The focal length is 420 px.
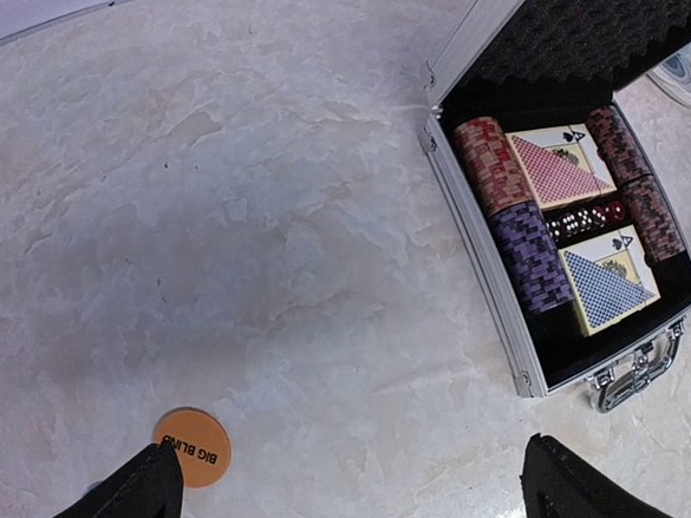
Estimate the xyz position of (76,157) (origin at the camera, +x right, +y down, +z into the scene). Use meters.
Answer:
(-0.209, -0.079, 0.272)

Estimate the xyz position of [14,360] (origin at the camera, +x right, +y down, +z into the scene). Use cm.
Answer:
(-22.9, 7.0, 22.0)

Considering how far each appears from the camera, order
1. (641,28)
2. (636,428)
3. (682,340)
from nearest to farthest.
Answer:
(641,28) → (636,428) → (682,340)

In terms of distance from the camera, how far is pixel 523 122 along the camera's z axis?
296mm

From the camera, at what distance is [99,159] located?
0.897ft

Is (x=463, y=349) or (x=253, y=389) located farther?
(x=463, y=349)

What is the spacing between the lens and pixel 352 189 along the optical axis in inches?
11.36

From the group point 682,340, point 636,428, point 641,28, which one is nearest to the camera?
point 641,28

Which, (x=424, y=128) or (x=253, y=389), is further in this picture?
(x=424, y=128)

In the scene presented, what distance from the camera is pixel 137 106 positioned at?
292 millimetres

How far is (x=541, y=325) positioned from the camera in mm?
247

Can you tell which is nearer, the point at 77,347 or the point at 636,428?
the point at 77,347

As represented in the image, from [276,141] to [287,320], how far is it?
0.13 meters

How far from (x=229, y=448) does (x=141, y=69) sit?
30.7cm

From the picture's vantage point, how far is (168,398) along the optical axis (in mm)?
230

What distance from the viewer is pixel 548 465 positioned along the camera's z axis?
7.9cm

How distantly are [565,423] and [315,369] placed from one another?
0.18 meters

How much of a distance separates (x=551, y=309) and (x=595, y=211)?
0.323ft

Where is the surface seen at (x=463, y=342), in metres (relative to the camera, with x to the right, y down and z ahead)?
(0.078, 0.055, 0.263)

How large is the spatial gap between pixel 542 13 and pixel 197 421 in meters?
0.32

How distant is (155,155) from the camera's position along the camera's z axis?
0.28 metres

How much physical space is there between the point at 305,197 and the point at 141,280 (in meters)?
0.12

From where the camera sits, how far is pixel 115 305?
24.3cm
